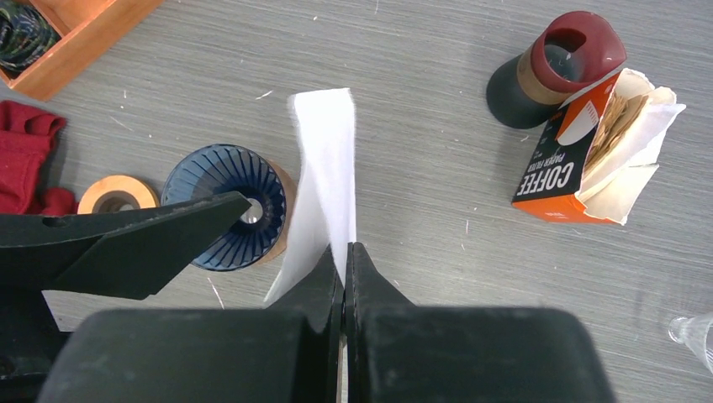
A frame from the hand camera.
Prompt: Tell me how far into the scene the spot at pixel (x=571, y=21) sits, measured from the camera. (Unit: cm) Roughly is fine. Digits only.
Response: 35

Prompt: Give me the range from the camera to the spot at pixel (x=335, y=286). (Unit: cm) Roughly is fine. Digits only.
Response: 9

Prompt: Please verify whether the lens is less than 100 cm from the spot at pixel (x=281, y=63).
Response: yes

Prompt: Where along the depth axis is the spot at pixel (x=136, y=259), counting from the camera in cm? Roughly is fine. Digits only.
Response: 17

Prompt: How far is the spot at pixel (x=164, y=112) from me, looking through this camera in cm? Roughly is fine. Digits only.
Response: 48

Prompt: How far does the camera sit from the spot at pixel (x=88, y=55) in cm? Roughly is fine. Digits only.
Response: 47

